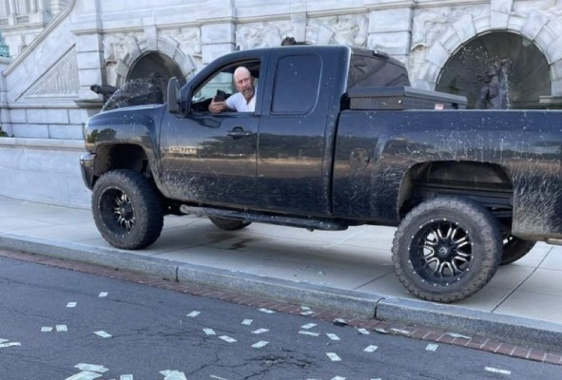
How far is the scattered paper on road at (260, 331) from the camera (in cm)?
423.4
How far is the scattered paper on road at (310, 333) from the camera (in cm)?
421.1
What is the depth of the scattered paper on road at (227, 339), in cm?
406.6
